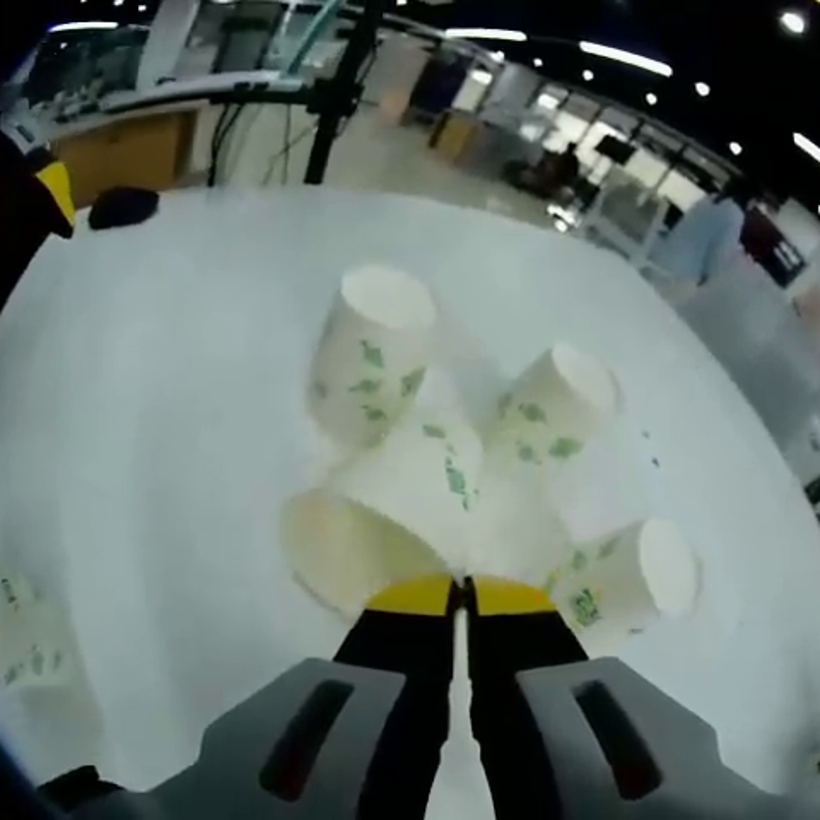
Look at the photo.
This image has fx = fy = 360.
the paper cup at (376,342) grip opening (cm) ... 5.6
